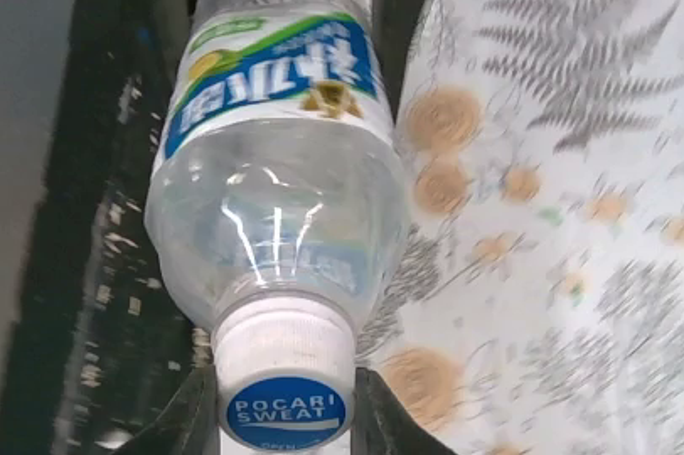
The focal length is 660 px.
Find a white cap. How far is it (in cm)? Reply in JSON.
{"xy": [283, 347], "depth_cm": 13.3}
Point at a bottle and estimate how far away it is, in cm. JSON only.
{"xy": [280, 204], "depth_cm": 14.9}
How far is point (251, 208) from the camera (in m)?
0.150
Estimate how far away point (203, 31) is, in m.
0.201
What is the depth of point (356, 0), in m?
0.212
